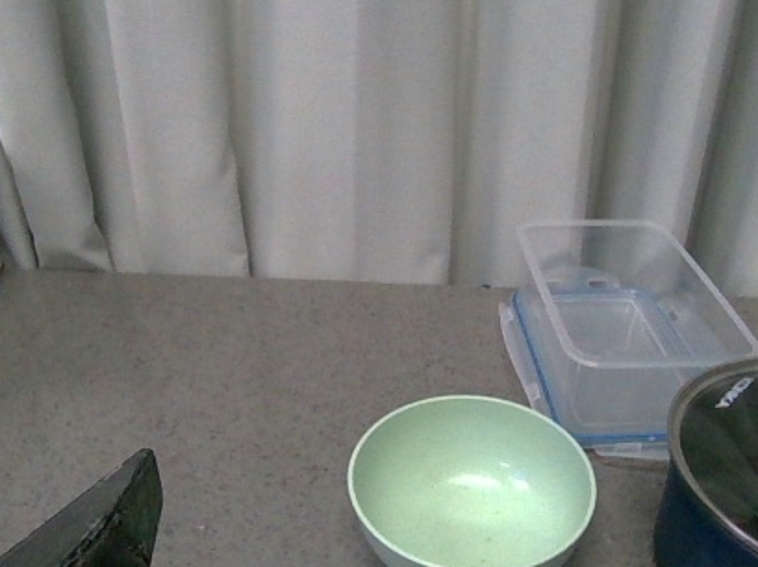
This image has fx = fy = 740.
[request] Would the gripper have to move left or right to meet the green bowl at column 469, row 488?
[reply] My answer: right.
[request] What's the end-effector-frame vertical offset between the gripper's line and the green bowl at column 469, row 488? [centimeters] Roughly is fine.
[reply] Around 26 cm down, I think.
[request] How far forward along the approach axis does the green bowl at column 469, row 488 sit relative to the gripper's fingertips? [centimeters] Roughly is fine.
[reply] 26 cm forward.
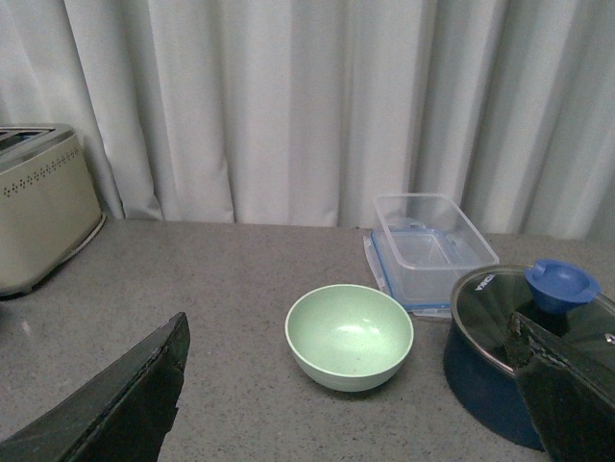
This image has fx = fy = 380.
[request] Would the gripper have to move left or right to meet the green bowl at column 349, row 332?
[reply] My answer: right.
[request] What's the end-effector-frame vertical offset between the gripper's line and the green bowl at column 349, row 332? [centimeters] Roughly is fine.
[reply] Around 26 cm down, I think.
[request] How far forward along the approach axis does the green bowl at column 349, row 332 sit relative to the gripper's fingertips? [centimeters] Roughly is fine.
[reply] 26 cm forward.
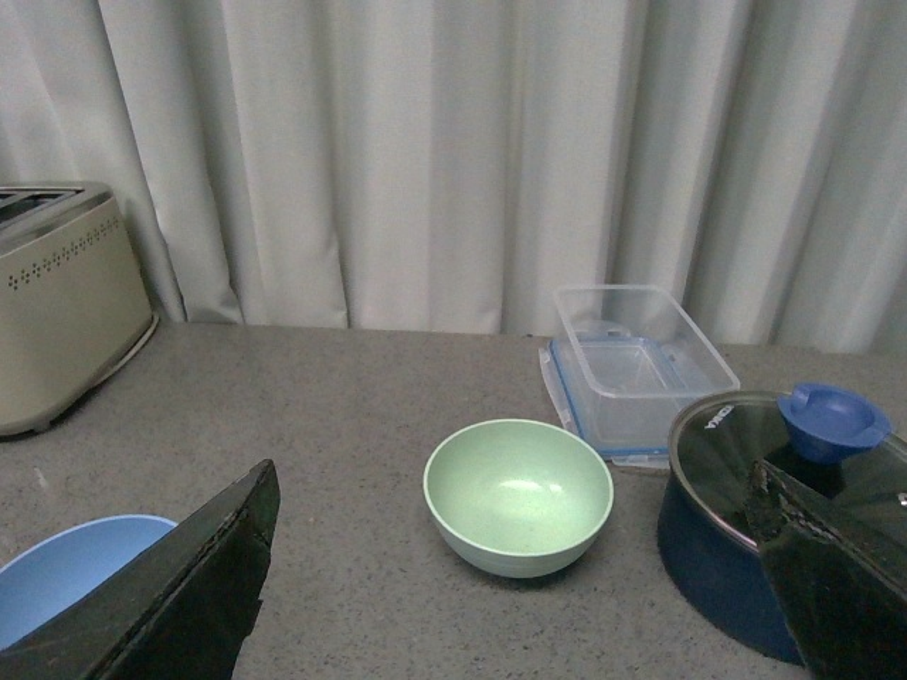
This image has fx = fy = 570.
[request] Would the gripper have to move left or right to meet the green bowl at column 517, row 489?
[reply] My answer: right.
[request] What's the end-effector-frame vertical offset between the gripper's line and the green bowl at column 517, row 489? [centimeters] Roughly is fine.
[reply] Around 26 cm down, I think.
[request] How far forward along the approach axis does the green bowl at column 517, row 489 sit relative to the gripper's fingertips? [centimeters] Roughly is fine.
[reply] 26 cm forward.
